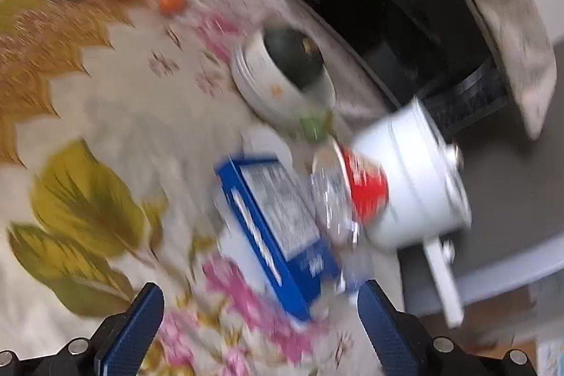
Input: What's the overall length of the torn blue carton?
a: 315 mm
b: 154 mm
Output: b
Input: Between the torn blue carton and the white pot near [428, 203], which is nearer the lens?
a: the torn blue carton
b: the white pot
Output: a
